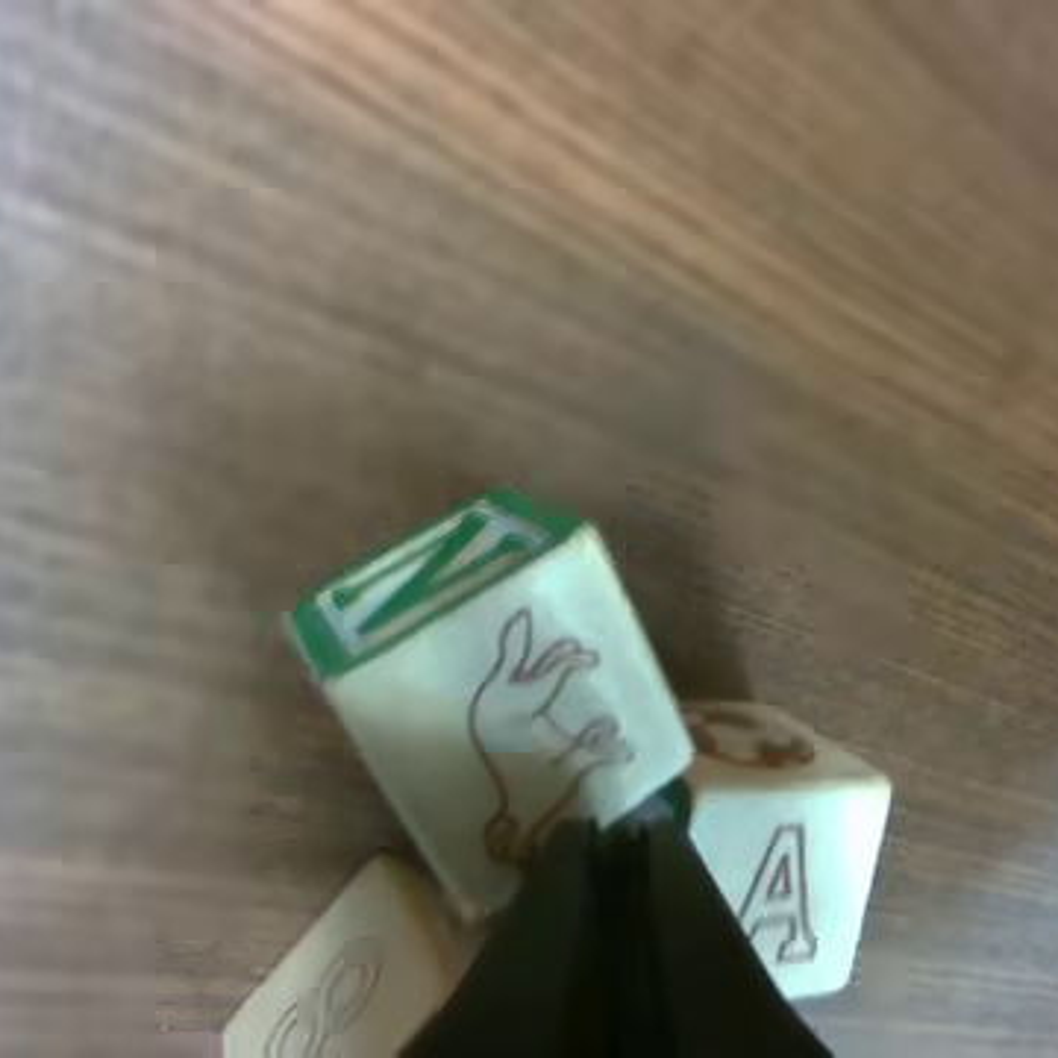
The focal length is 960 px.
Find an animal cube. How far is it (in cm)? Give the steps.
Pixel: (471, 642)
Edges: (372, 768), (636, 614)
Size in the image = sqrt((636 - 372)**2 + (768 - 614)**2) = 306 px
Physical size ~ 2.9 cm
Depth = focal length * physical size / size in the image = 960 * 2.9 / 306 = 9.1 cm
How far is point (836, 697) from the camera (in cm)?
15.2
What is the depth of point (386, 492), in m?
0.113
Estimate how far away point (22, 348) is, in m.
0.094
